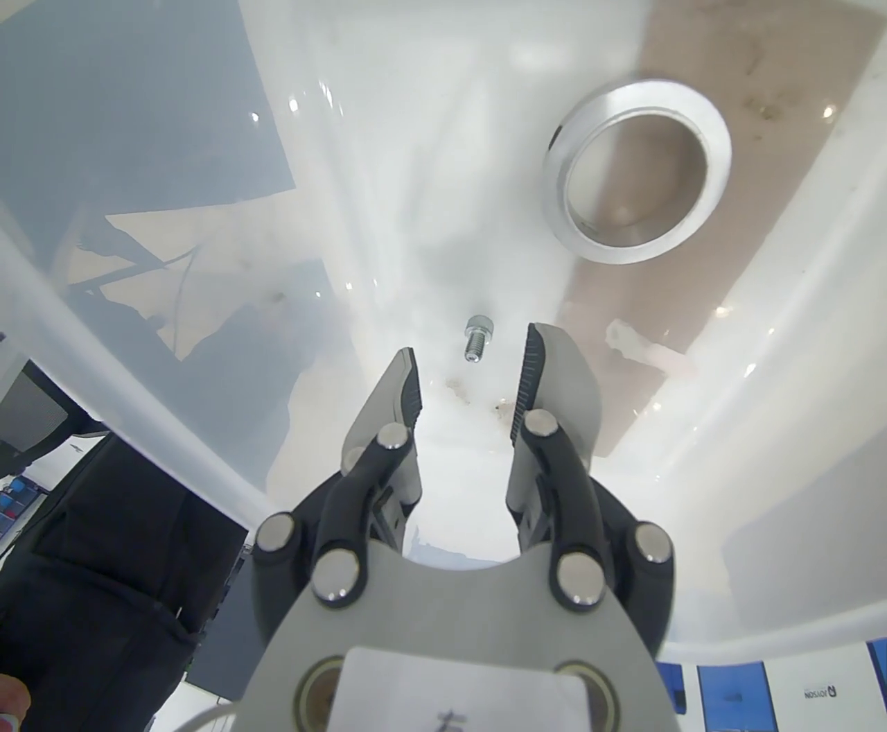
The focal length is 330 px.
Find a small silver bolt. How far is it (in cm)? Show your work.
Pixel: (474, 337)
Edges: (472, 361), (482, 315)
Apparent span = sqrt((482 - 472)^2 + (361 - 315)^2) = 47 px
True span: about 2.2 cm
Depth = focal length * true span / apparent span = 330 * 2.2 / 47 = 15.4 cm
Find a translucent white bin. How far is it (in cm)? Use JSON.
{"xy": [796, 292], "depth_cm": 12.2}
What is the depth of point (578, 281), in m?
0.134
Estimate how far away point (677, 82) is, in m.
0.086
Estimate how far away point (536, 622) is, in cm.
5.3
